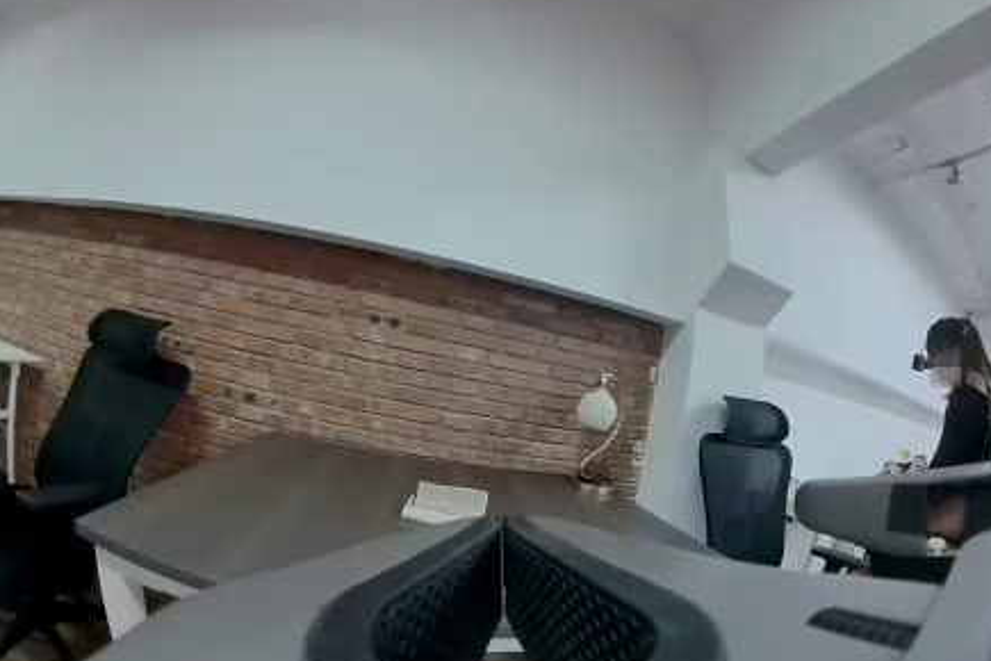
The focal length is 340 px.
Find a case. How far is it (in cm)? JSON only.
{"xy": [445, 502], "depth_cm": 72.4}
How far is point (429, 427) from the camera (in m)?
1.17
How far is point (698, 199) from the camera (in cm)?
126.5
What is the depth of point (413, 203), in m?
1.06
